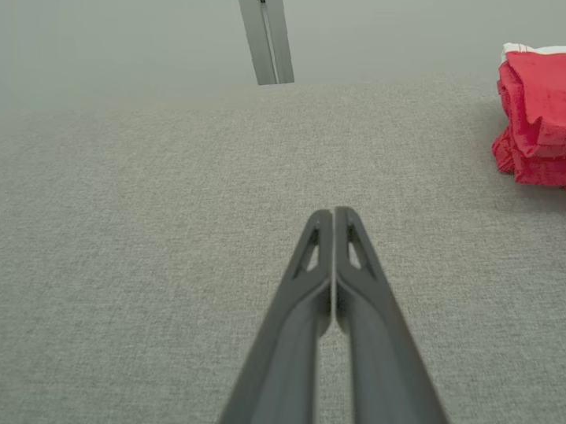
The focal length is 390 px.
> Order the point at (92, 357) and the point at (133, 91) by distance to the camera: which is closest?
The point at (92, 357).
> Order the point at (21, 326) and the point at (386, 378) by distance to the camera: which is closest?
The point at (386, 378).
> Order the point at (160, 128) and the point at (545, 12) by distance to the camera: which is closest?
The point at (160, 128).
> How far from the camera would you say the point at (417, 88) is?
~38.9 cm.
